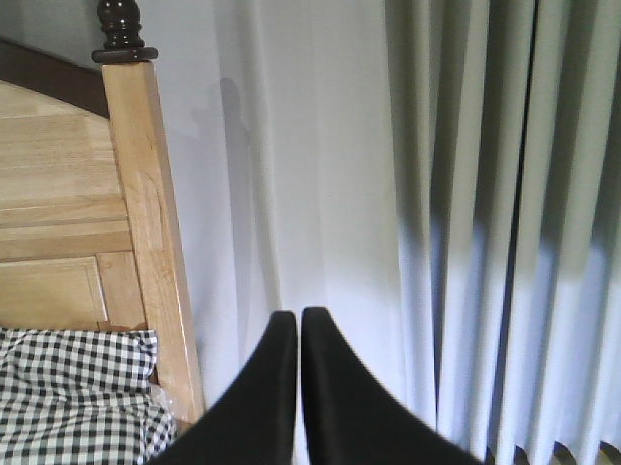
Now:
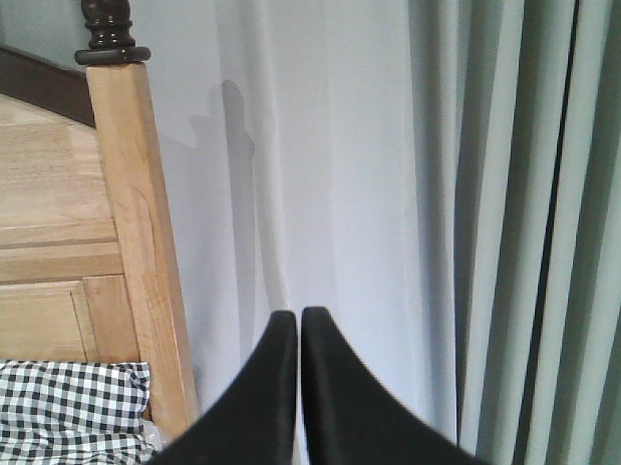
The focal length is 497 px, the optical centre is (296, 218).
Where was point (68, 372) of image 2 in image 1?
[83, 338]
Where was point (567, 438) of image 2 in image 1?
[536, 410]
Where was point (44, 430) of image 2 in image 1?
[63, 388]
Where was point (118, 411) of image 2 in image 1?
[129, 373]
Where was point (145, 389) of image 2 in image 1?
[153, 354]
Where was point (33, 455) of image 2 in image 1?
[54, 408]
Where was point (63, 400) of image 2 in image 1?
[79, 362]
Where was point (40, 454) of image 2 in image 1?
[60, 408]
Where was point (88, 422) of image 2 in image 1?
[102, 382]
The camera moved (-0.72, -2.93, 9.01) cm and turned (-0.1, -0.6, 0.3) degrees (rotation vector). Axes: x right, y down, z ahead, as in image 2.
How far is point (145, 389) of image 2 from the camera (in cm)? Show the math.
Match in image 1: (153, 354)
Lens distortion: small
Without the rotation = (153, 354) rotated by (0.1, 0.6, -0.3) degrees = (159, 353)
Parallax in y = 353 - 389 = -36 px
Pixels from centre = 353 - 218 = 135 px
Depth = (focal length * move down - pixels from centre * move ahead) / parallax = (497 * (-2.93) - 135 * 9.01) / (-36) = (-1456.21 - 1216.35) / (-36) = -2672.56 / (-36) = 74.2 cm
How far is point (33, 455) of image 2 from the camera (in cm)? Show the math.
Match in image 1: (54, 408)
Lens distortion: small
Without the rotation = (54, 408) rotated by (0.1, 0.6, -0.3) degrees = (62, 407)
Parallax in y = 407 - 455 = -48 px
Pixels from centre = 407 - 218 = 189 px
Depth = (focal length * move down - pixels from centre * move ahead) / parallax = (497 * (-2.93) - 189 * 9.01) / (-48) = (-1456.21 - 1702.89) / (-48) = -3159.1 / (-48) = 65.8 cm
